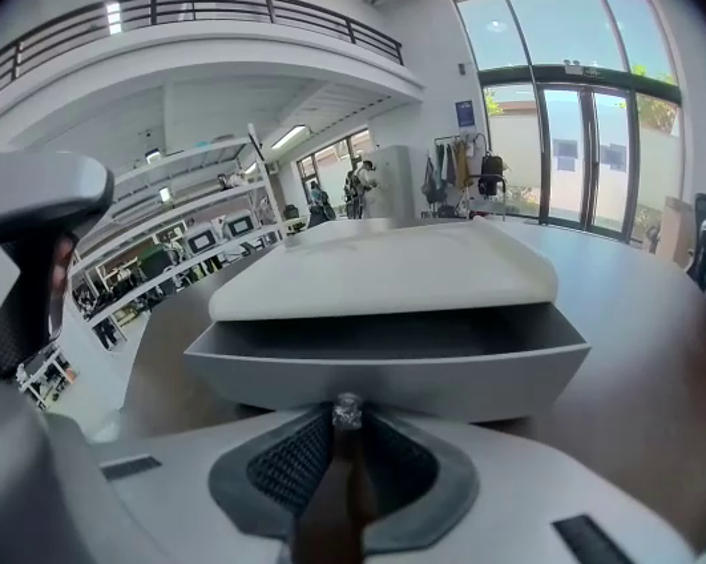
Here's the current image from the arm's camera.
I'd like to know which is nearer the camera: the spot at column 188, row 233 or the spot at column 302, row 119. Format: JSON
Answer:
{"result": "spot at column 188, row 233"}
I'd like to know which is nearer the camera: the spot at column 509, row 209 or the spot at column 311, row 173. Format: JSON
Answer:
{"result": "spot at column 509, row 209"}
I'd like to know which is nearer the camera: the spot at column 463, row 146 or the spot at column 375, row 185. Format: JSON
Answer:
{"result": "spot at column 463, row 146"}
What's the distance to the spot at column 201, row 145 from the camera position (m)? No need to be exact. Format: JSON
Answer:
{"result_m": 1.3}
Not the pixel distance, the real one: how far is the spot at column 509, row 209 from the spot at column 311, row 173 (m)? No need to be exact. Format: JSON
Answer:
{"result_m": 5.5}
